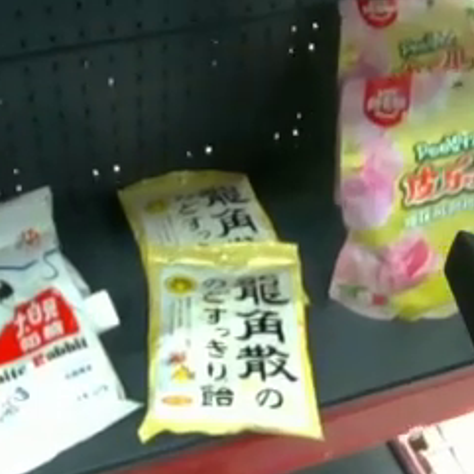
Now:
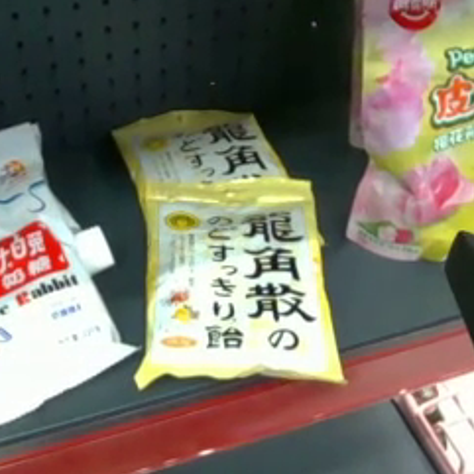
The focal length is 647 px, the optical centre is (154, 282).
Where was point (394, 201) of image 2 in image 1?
[370, 270]
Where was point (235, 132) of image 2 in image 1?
[229, 195]
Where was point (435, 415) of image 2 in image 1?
[419, 443]
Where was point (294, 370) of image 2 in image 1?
[278, 427]
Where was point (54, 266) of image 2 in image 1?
[66, 330]
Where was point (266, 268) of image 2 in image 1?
[255, 330]
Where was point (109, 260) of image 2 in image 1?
[114, 321]
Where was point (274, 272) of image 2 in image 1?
[262, 334]
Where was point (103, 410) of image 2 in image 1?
[110, 460]
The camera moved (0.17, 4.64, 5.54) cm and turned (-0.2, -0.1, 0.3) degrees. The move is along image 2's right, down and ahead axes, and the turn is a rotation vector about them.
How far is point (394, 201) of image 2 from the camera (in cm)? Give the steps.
In image 1: (370, 270)
Lens distortion: small
With the camera's turn undone = (370, 270) rotated by (0.2, 0.1, -0.3) degrees = (371, 267)
Disparity in y = 267 - 201 = 66 px
Pixels from centre = 267 - 282 = -15 px
Depth = (focal length * move down - pixels from centre * move ahead) / disparity = (647 * 4.64 - (-15) * 5.54) / 66 = (3002.08 - (-83.1)) / 66 = 3085.18 / 66 = 46.7 cm
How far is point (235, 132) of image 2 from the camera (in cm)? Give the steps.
In image 1: (229, 195)
Lens distortion: small
With the camera's turn undone = (229, 195) rotated by (0.2, 0.1, -0.3) degrees = (230, 192)
Disparity in y = 192 - 132 = 60 px
Pixels from centre = 192 - 282 = -90 px
Depth = (focal length * move down - pixels from centre * move ahead) / disparity = (647 * 4.64 - (-90) * 5.54) / 60 = (3002.08 - (-498.6)) / 60 = 3500.68 / 60 = 58.3 cm
